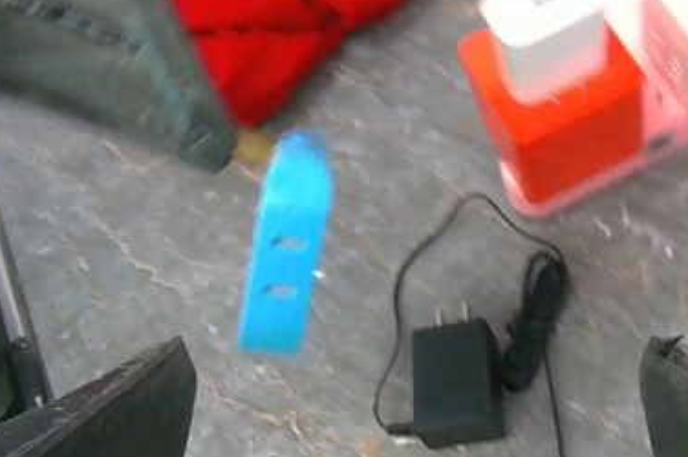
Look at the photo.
The longest side of the black adapter near <458, 392> is approximately 2.1 inches.
In reality, the black adapter near <458, 392> is 1.5 inches wide.
